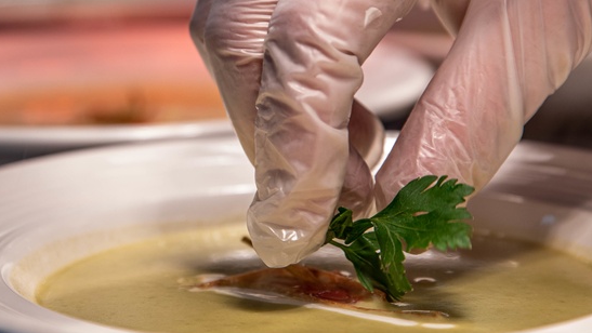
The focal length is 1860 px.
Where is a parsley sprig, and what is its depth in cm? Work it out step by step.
Position in the image: (403, 231)
Edges: (349, 261), (472, 191)
Apparent size = sqrt((472 - 349)**2 + (261 - 191)**2) = 142 px
True size ~ 4.0 cm
Depth = focal length * true size / apparent size = 1860 * 4.0 / 142 = 52.4 cm
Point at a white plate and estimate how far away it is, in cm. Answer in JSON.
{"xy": [22, 65], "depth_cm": 85.0}
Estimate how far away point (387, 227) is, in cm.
52.1
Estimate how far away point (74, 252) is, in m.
0.570
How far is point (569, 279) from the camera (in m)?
0.544
